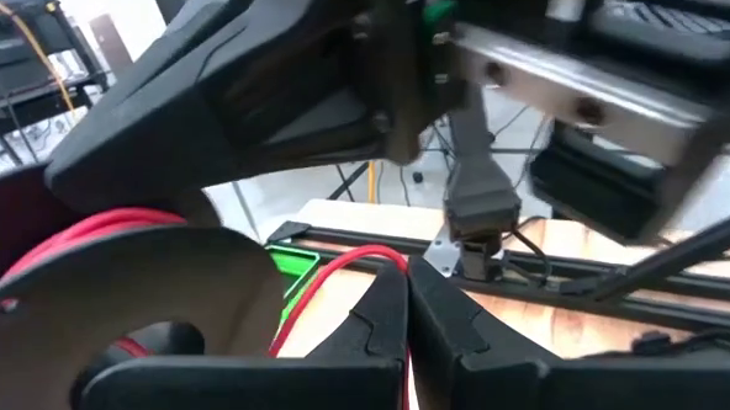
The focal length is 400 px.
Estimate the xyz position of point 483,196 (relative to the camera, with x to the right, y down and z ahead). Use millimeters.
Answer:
(136, -10, 454)

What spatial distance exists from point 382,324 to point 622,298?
1.599 ft

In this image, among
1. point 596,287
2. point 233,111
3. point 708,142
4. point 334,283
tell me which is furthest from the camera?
point 334,283

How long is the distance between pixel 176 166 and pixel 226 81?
0.067 ft

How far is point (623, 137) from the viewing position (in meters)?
0.068

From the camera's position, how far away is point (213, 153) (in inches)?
3.28

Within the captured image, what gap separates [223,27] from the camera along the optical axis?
0.082m

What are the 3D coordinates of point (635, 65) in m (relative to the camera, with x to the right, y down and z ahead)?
(0.046, -0.023, 0.066)

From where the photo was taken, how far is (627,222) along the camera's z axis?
83mm

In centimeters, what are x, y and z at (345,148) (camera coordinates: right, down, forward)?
(-0.5, -1.4, 9.8)

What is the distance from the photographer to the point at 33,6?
208.0cm

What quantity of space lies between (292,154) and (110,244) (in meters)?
0.042

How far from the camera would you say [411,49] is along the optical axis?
7.9 centimetres

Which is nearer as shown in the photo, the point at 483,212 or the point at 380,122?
the point at 380,122

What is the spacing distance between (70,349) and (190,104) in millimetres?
46

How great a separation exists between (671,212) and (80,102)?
3.016 metres

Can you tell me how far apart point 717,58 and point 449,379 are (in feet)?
0.208

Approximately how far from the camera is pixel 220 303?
83mm

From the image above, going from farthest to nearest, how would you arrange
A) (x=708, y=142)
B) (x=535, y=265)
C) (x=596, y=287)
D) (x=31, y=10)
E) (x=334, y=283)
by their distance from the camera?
(x=31, y=10), (x=334, y=283), (x=535, y=265), (x=596, y=287), (x=708, y=142)

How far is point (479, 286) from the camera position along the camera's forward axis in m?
0.526

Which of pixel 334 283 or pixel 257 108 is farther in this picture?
pixel 334 283

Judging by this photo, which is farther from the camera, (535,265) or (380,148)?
(535,265)

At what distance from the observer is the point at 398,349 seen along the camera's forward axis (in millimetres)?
60
